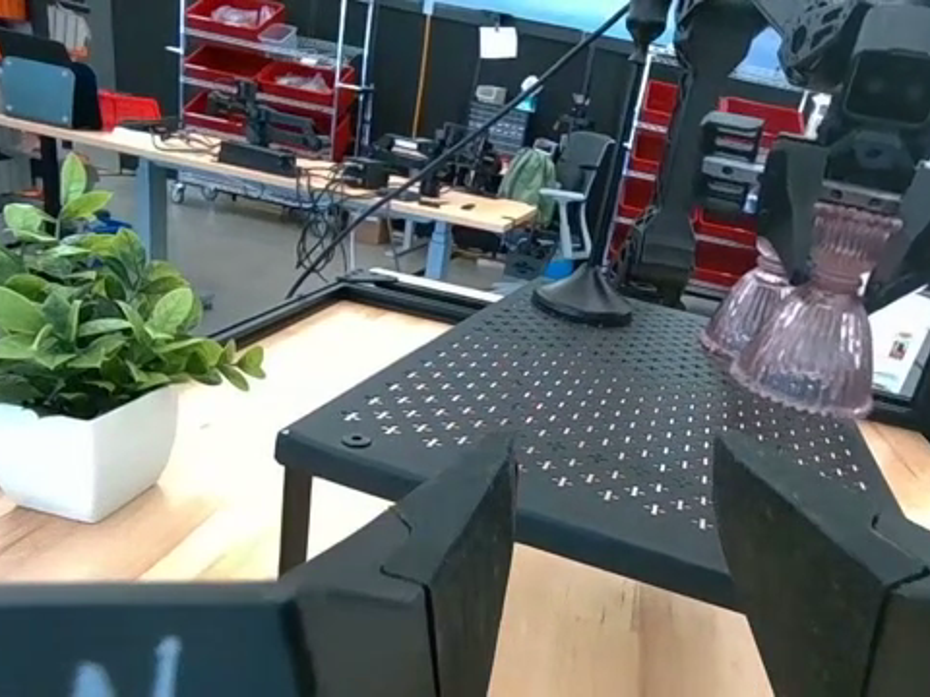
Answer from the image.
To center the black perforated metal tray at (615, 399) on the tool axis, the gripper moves 1 centimetre right and 6 centimetres down.
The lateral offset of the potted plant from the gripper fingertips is 24 centimetres left.
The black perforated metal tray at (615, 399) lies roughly 18 centimetres from the fingertips.
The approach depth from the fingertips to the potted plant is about 18 centimetres.
